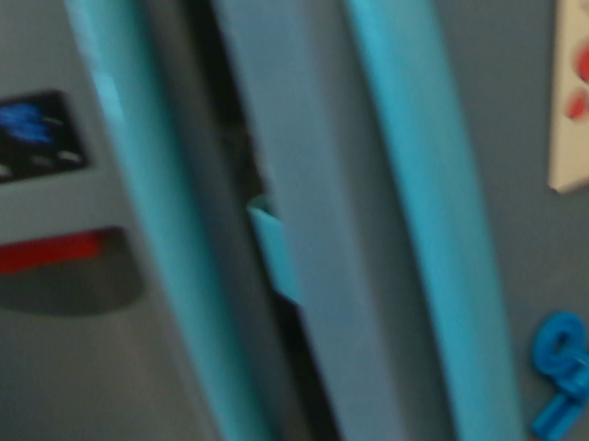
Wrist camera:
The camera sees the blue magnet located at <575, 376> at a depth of 29.4 centimeters.
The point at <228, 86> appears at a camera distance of 29.8 centimeters.
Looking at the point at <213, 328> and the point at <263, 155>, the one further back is the point at <213, 328>.
